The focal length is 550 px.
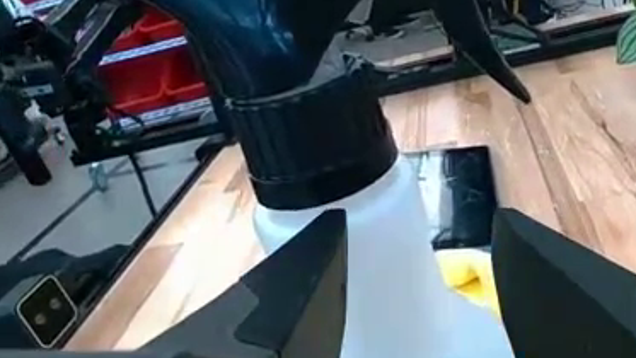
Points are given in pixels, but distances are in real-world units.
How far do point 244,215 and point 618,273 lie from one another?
48.9 cm

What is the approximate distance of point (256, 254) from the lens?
47.4 centimetres

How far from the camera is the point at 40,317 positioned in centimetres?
43.6

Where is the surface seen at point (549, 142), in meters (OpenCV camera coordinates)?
(0.212, -0.033, 0.485)

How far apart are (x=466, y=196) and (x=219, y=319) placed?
1.302 feet

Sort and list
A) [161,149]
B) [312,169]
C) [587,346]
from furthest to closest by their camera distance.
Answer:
[161,149]
[312,169]
[587,346]

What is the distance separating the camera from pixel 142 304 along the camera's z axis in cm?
46.9

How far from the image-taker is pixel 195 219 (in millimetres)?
579

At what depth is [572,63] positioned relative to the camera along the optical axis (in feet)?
2.075

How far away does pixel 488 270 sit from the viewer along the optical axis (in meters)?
0.355

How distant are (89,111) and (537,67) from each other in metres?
0.655

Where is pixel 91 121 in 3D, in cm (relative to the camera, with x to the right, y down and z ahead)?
(-34.2, -8.9, 87.9)

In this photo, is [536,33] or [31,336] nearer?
[31,336]

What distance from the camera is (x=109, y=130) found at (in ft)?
2.959

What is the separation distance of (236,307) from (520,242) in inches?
1.83

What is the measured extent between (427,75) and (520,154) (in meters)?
0.267

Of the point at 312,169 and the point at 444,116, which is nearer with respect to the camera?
the point at 312,169

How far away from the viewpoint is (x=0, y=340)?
428 mm

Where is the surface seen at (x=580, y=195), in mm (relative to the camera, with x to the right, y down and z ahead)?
(198, 13, 401)

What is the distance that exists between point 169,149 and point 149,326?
17.91 inches

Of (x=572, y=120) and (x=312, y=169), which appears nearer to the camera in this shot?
(x=312, y=169)

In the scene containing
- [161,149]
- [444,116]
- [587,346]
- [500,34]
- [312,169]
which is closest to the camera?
[587,346]

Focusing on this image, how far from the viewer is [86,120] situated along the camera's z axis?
876mm
